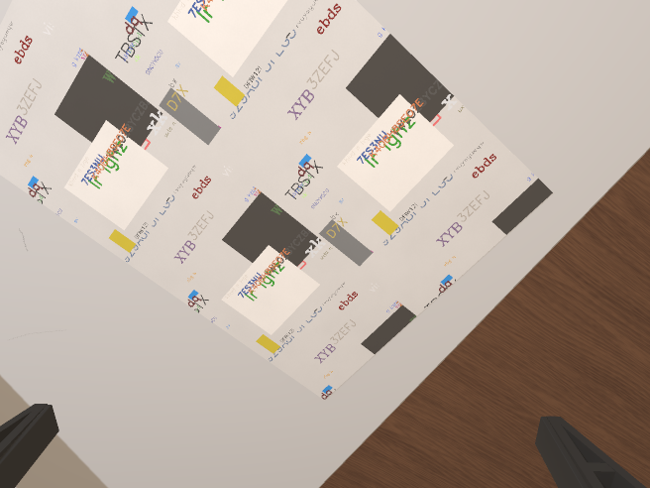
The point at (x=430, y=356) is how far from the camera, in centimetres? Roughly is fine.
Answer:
about 31 centimeters
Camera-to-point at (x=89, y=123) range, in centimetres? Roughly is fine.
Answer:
about 26 centimeters
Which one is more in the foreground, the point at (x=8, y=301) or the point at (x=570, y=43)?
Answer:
the point at (x=570, y=43)
